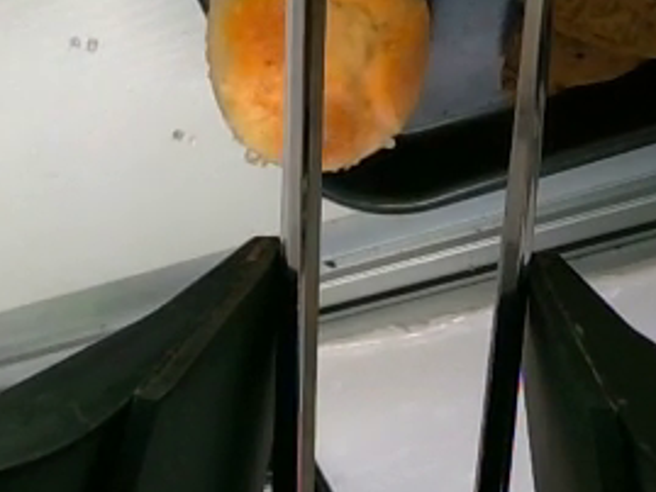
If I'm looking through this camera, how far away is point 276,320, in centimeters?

14.2

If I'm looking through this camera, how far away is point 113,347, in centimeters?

10.4

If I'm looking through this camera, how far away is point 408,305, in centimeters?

33.9

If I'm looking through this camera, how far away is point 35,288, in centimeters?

35.8

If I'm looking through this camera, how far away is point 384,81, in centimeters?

25.1

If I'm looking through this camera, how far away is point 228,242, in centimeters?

33.6

